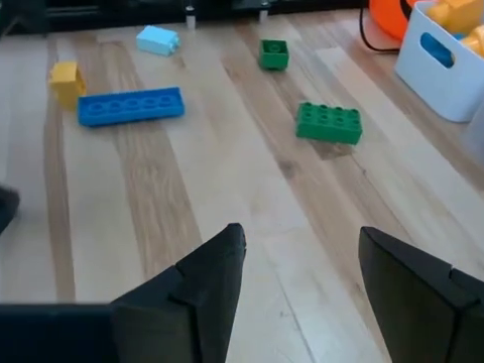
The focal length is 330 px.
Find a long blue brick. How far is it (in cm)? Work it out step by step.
Location: (113, 109)
Opposite edges: (78, 112), (182, 102)
Size in pixels = √((182 - 78)² + (112 - 102)²) = 104 px
Physical size ≈ 9.7 cm
Distance = focal length · physical size / size in pixels = 330 · 9.7 / 104 = 30.8 cm
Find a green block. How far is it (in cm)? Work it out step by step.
Location: (328, 124)
Opposite edges: (298, 119), (361, 128)
Size in pixels = √((361 - 298)² + (128 - 119)²) = 64 px
Physical size ≈ 6.4 cm
Distance = focal length · physical size / size in pixels = 330 · 6.4 / 64 = 33.0 cm
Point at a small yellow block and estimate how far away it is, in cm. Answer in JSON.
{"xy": [451, 16], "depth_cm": 38.3}
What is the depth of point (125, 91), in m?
0.350
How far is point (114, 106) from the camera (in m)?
0.319
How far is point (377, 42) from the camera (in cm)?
48.0
